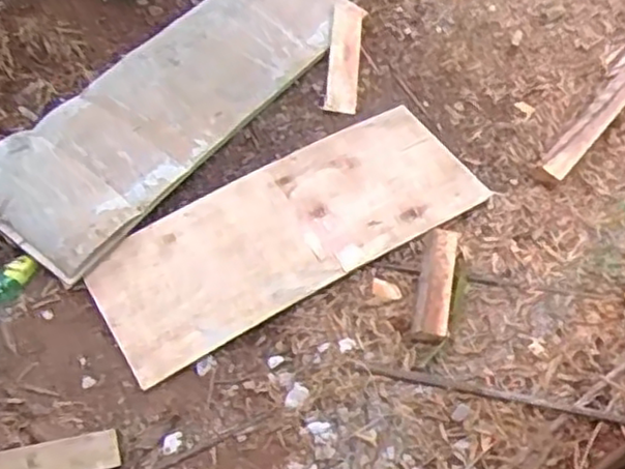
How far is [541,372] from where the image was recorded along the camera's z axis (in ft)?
3.86

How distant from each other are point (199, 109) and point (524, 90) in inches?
26.96

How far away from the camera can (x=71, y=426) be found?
3.745 feet

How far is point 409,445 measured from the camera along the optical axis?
3.683ft

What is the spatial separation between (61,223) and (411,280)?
615 mm

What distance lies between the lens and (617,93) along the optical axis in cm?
150.1

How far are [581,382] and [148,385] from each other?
691 mm

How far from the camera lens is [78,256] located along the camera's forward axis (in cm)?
129.2

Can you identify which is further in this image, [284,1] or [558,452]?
[284,1]

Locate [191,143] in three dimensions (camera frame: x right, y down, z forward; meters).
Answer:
(-0.228, -0.172, 1.401)

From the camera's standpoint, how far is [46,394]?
117.5 cm

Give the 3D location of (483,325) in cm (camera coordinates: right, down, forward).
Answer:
(28.6, 15.2, 122.8)

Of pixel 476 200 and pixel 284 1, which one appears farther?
pixel 284 1

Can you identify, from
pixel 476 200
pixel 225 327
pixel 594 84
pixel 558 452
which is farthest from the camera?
pixel 594 84

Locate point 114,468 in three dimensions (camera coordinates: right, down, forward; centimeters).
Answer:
(-29.1, 34.4, 109.5)

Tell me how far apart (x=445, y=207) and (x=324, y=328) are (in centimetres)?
32.7

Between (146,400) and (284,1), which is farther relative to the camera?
(284,1)

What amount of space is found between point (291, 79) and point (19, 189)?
57.0 centimetres

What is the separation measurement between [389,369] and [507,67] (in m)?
0.77

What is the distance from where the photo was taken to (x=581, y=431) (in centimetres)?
111.0

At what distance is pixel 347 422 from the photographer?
1.15m

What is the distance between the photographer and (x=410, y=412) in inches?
45.21

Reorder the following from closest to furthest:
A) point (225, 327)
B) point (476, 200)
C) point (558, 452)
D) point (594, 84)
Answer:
point (558, 452)
point (225, 327)
point (476, 200)
point (594, 84)
